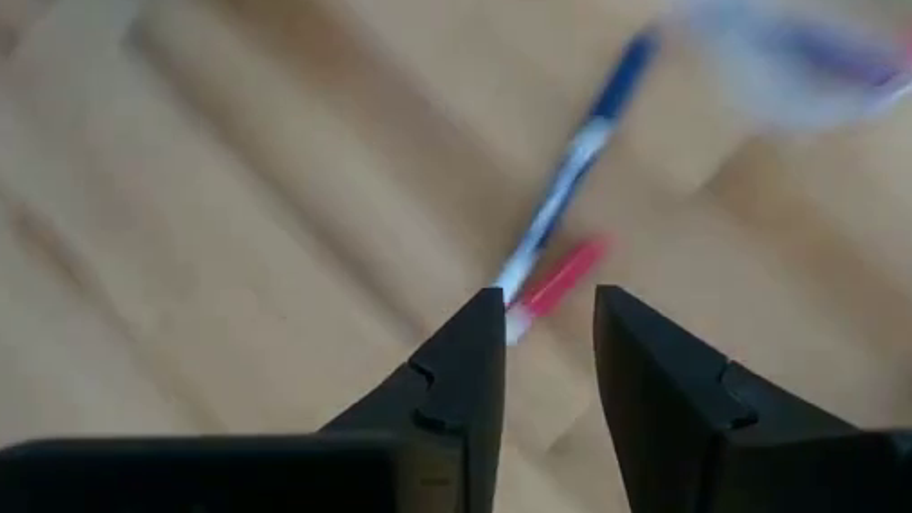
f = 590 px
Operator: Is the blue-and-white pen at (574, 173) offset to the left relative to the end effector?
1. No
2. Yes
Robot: 1
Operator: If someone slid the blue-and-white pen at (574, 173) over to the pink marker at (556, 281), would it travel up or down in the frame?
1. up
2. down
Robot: 2
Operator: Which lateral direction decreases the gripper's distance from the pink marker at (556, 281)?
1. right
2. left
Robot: 1
